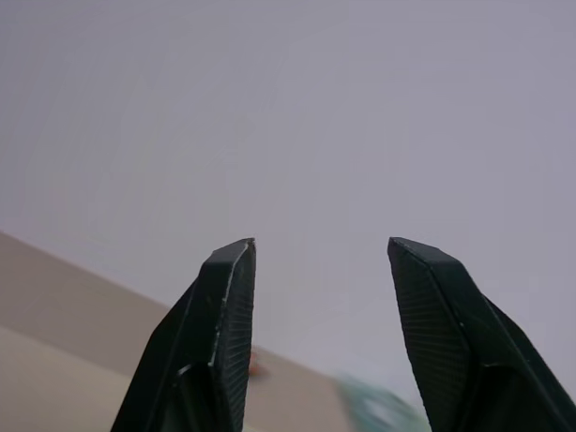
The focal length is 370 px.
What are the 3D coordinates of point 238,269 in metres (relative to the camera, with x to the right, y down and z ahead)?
(-0.011, 0.011, 0.079)

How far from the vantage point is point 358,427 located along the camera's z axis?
54.0 cm

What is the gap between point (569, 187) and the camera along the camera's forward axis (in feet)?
2.501

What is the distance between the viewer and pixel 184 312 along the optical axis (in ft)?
0.223

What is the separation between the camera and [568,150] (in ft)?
2.481

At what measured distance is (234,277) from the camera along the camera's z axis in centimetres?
7.5

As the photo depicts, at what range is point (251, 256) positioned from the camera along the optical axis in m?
0.094

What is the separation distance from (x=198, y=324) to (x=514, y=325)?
5.5 centimetres

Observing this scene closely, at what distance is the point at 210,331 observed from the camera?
2.49 inches

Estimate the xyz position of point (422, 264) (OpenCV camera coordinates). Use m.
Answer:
(0.028, 0.010, 0.077)

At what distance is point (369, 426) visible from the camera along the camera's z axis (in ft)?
1.804

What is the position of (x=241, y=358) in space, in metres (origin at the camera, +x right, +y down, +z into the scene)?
(-0.010, 0.030, 0.077)

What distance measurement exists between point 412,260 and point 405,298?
1.3 centimetres

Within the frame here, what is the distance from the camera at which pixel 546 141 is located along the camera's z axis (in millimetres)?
751
